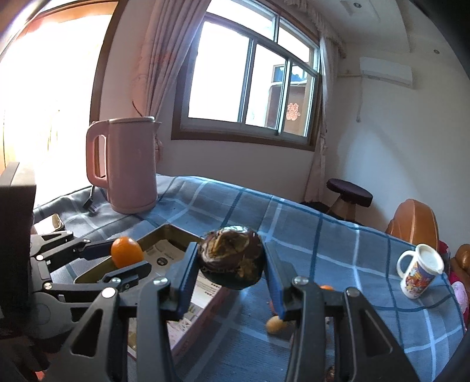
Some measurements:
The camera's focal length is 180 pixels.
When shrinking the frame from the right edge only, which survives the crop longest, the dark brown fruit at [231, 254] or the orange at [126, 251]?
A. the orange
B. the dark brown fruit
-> A
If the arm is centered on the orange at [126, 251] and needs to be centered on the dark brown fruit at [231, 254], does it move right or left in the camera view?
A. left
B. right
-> B
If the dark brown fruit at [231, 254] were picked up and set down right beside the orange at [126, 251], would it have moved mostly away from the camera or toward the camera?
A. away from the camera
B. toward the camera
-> A
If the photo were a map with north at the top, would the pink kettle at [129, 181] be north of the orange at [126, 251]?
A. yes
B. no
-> A
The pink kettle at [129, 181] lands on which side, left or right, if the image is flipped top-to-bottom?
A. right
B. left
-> B
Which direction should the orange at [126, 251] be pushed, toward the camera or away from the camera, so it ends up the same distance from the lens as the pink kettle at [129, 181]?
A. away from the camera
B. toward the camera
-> A
